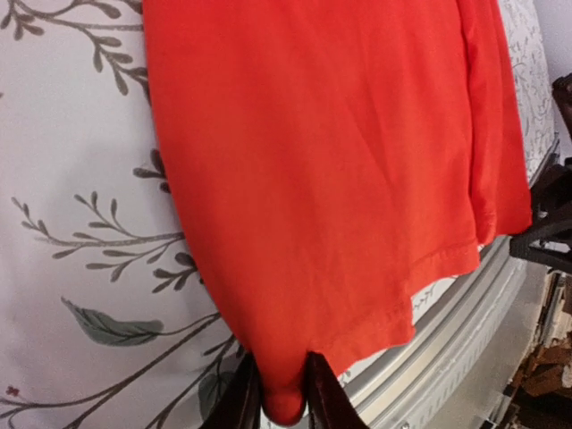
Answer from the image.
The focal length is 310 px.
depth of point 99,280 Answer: ~6.6cm
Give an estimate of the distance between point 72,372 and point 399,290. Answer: ~12.7cm
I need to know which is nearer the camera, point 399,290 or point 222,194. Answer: point 222,194
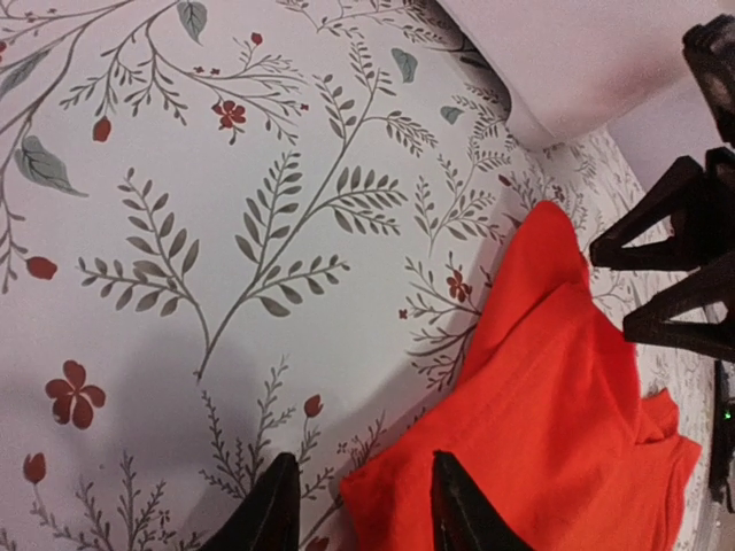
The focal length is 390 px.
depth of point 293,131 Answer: ~14.4cm
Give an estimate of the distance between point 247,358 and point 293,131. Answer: ~8.7cm
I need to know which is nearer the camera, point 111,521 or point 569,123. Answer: point 111,521
